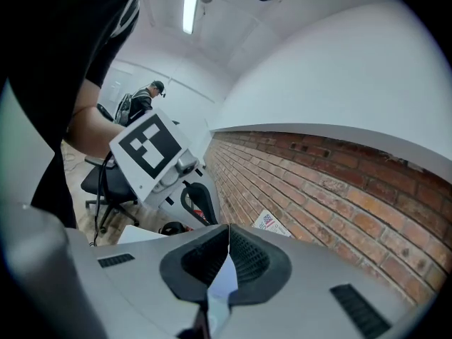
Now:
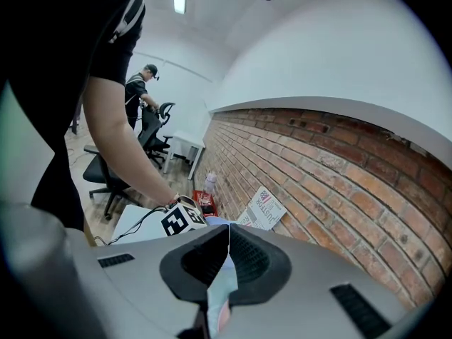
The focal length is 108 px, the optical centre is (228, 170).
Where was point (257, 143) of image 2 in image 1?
[258, 166]
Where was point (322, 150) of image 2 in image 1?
[324, 174]
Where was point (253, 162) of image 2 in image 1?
[255, 184]
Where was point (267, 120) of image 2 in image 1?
[269, 144]
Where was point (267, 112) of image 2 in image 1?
[269, 135]
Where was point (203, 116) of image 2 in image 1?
[204, 135]
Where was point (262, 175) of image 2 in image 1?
[264, 198]
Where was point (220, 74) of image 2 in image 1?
[222, 95]
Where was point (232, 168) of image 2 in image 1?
[233, 188]
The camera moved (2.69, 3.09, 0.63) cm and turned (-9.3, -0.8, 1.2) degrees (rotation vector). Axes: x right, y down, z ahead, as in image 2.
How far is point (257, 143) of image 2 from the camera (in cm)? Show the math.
In image 1: (258, 166)
Lens distortion: small
Corrected for the turn = (258, 166) rotated by (9.3, 0.8, -1.2) degrees = (260, 147)
Shift in y = 147 − 143 = 4 px, too small to triangulate
Estimated depth ≈ 76.1 cm
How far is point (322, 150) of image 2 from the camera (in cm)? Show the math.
In image 1: (324, 174)
Lens distortion: too large to triangulate
Estimated depth ≈ 36.1 cm
